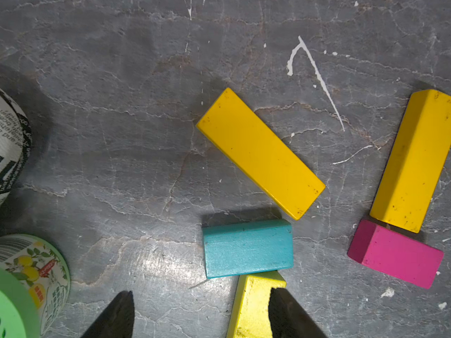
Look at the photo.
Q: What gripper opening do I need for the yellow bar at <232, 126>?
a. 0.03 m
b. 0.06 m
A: a
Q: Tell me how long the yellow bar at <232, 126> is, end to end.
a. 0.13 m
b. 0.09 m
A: b
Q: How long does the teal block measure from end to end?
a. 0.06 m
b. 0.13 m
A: a
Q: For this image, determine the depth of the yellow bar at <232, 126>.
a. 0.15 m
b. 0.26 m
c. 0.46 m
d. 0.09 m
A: a
